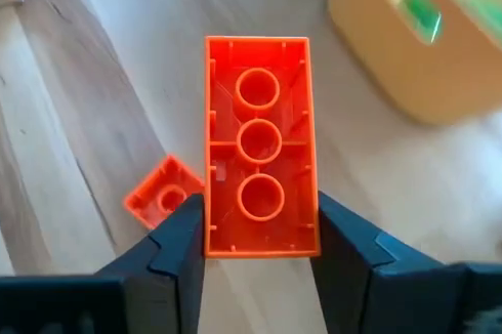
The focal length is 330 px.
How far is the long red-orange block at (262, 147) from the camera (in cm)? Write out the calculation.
Real size: about 3.0 cm
Endpoints: (206, 147), (314, 147)
Size in the image = 314 - 206 = 108 px
Distance from the camera = focal length * real size / size in the image = 330 * 3.0 / 108 = 9.2 cm
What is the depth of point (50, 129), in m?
0.183
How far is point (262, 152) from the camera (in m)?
0.101
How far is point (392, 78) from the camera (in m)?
0.187
